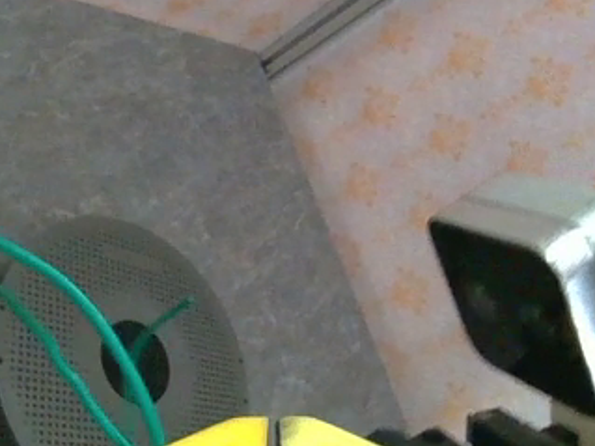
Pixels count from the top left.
Of the surface at (x=461, y=334) and the surface at (x=558, y=191), the camera is closer to the surface at (x=558, y=191).
By my estimate, the surface at (x=594, y=62) is 762 millimetres from the camera.
The distance from the camera to the surface at (x=254, y=234) is 741 millimetres.
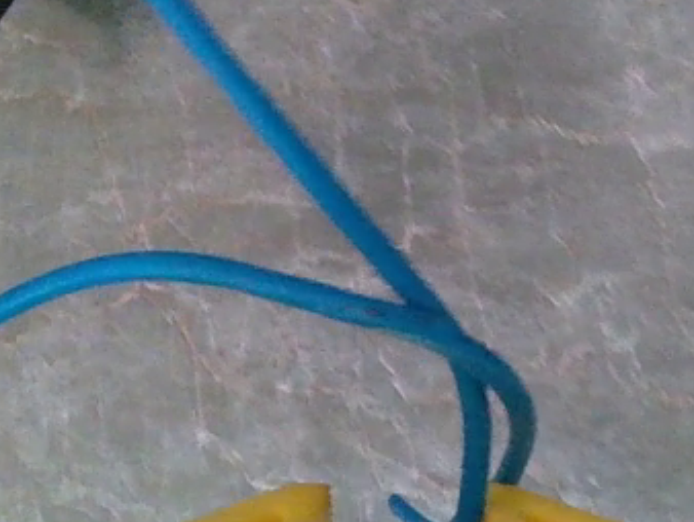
Of the surface at (x=352, y=253) and the surface at (x=606, y=479), the camera is closer to the surface at (x=606, y=479).
By my estimate, the surface at (x=261, y=516) is 83 millimetres from the camera.
The distance from the camera to the surface at (x=409, y=227) is 195 millimetres.
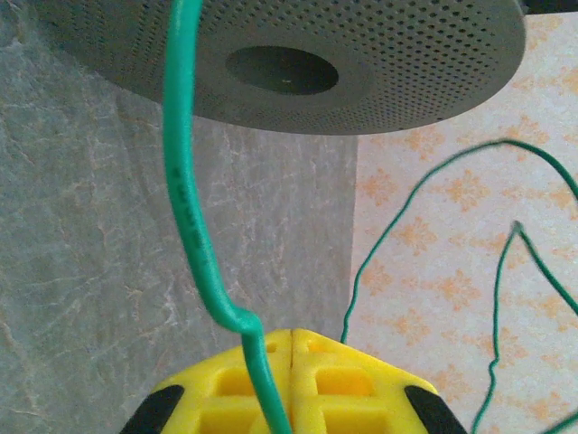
Of the surface at (x=281, y=172) and the surface at (x=515, y=364), the camera is closer to the surface at (x=281, y=172).
By my estimate, the surface at (x=497, y=405) is 492 millimetres from the camera.
The distance from the camera to the surface at (x=453, y=353) is 516 millimetres.
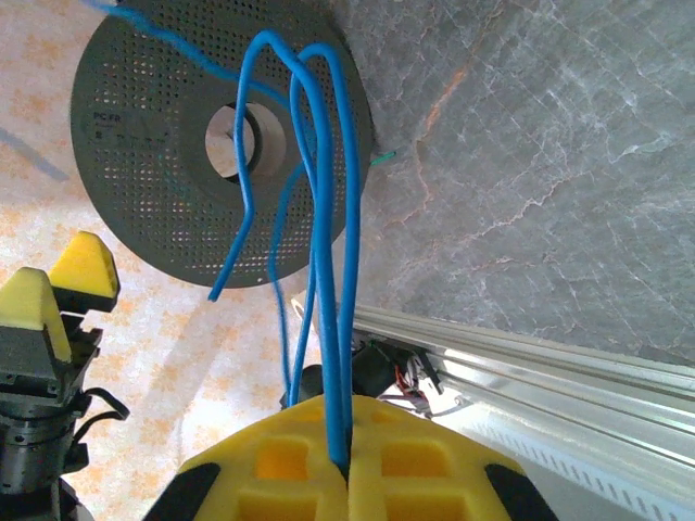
Of the surface at (x=207, y=249) and the surface at (x=668, y=335), the camera is closer to the surface at (x=668, y=335).
By my estimate, the surface at (x=551, y=340) is 302 millimetres from the camera.
The distance from the camera to the surface at (x=395, y=323) is 517 millimetres.
